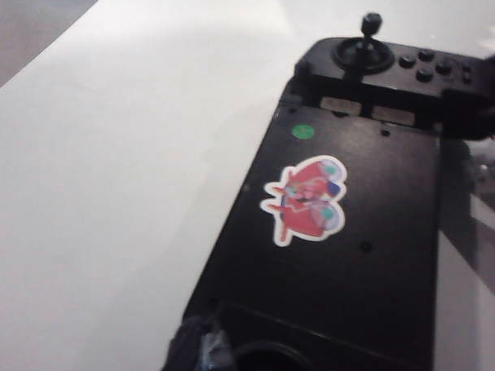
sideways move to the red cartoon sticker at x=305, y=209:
right: 0.035 metres
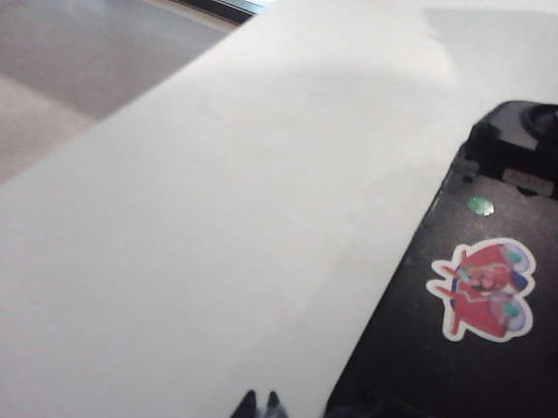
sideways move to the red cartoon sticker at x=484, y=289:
right: 0.071 metres
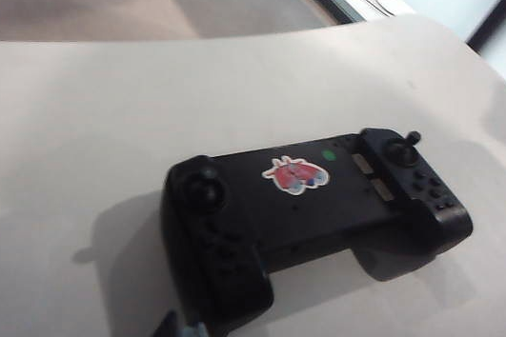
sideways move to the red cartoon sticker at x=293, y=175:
right: 0.061 metres
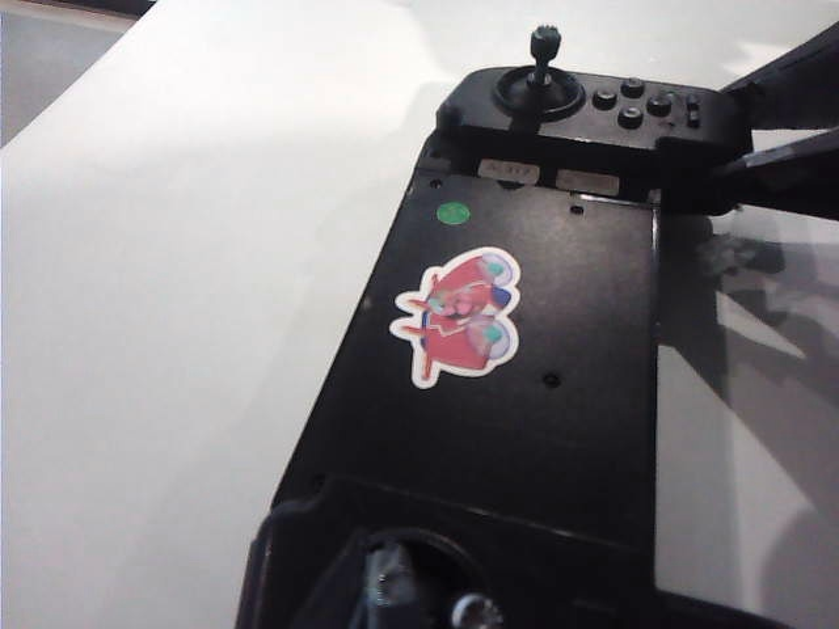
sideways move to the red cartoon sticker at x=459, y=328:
right: 0.016 metres
